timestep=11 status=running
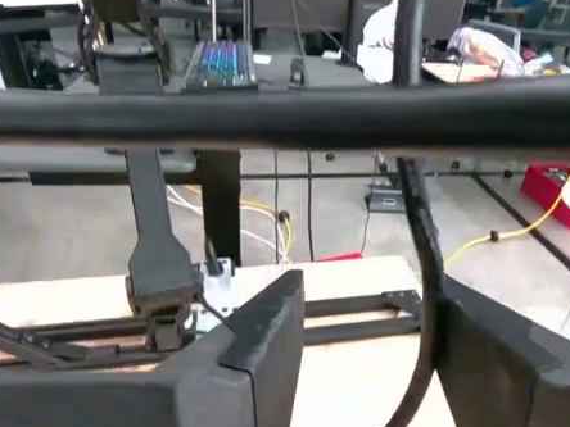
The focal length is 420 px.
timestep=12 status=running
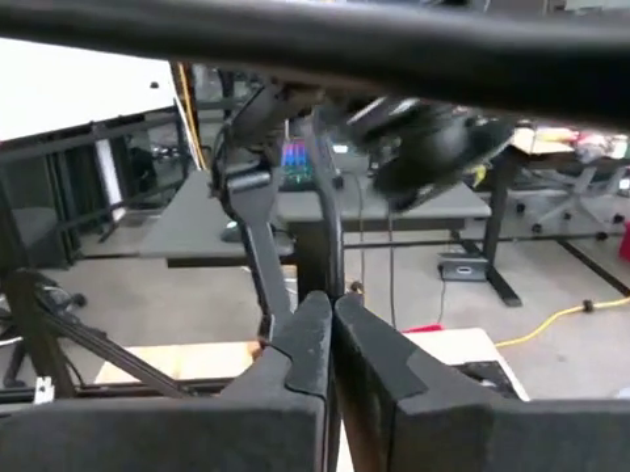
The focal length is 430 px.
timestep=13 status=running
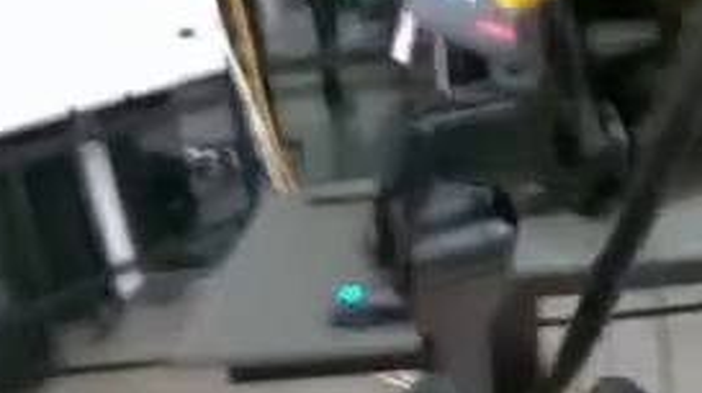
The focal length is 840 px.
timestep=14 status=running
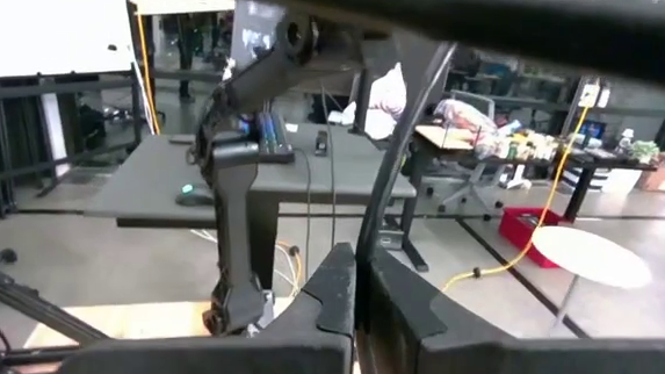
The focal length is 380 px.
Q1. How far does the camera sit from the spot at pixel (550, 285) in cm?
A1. 240.5

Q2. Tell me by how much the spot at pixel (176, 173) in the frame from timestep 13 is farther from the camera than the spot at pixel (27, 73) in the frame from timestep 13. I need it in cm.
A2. 82.2

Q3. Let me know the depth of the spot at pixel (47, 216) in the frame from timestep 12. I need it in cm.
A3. 186.7

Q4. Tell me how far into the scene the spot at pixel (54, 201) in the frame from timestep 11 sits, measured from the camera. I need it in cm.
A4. 235.1

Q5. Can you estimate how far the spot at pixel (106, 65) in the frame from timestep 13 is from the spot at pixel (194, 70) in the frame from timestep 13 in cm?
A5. 32.4

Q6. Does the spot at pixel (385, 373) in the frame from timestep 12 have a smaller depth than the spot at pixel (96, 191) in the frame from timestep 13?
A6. Yep.

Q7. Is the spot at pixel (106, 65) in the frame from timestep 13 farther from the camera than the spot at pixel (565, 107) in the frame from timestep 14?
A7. Nope.

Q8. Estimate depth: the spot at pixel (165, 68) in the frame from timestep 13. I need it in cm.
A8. 306.0

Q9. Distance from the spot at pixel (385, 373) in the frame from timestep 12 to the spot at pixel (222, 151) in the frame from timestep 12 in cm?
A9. 56.7

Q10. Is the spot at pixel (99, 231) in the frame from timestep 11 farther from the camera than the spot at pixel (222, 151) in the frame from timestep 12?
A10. Yep.

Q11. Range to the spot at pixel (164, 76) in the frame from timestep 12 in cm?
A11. 284.0

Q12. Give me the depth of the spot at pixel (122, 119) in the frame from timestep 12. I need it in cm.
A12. 281.7

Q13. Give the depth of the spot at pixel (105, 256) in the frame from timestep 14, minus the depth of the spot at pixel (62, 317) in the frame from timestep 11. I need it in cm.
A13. 145.9

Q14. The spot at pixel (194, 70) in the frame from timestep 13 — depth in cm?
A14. 312.4

